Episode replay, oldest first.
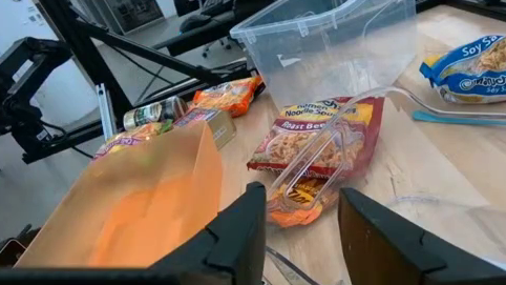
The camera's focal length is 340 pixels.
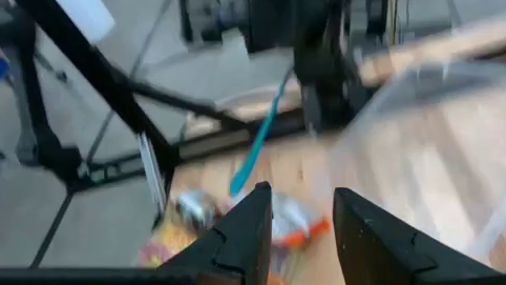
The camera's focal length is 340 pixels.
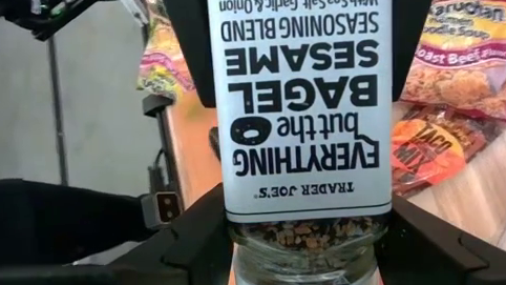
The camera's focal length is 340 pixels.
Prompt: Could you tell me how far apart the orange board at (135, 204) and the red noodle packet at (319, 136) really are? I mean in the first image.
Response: About 10.9 in.

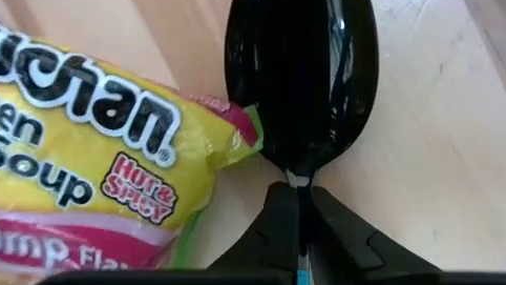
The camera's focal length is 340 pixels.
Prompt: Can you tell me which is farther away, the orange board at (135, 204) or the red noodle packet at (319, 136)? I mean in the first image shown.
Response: The orange board.

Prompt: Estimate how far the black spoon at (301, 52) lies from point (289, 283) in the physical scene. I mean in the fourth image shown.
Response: About 2.8 in.

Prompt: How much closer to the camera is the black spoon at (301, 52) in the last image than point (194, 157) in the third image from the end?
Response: 25.1 in.

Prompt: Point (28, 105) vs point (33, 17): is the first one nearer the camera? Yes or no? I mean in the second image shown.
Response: No.

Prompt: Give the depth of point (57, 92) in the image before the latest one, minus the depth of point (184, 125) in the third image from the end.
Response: 50.6 in.

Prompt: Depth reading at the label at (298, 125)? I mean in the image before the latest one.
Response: About 3.2 in.

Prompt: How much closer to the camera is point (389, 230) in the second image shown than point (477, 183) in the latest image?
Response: 1.2 in.

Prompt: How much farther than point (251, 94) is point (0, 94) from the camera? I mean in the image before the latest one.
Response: About 91.4 in.

